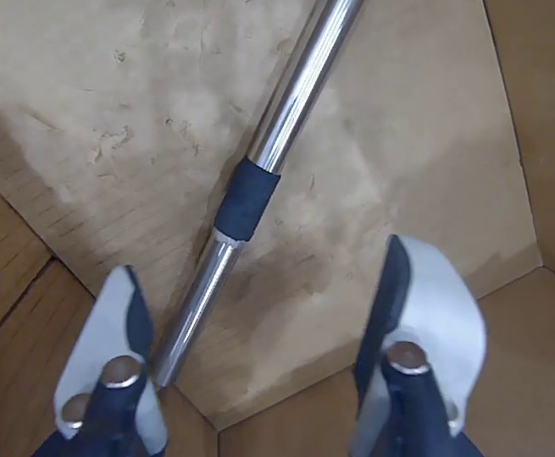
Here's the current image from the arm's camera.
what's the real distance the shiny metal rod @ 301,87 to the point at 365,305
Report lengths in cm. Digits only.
12.5
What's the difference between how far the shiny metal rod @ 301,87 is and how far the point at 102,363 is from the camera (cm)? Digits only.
7.9
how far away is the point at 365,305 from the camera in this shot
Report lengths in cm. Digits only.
22.8
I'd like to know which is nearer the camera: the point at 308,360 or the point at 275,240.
point at 275,240
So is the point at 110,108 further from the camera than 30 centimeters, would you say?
No.
